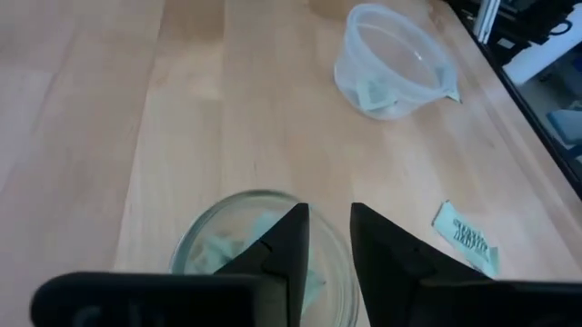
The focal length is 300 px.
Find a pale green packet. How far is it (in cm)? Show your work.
Position in the image: (466, 237)
Edge pixels: (439, 212), (498, 269)
Span in the image = √((498 - 439)² + (269 - 212)²) = 82 px
Real span ≈ 6.4 cm
Depth = focal length · real span / span in the image = 300 · 6.4 / 82 = 23.4 cm
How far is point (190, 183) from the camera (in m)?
0.165
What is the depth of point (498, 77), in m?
0.466
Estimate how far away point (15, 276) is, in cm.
11.5
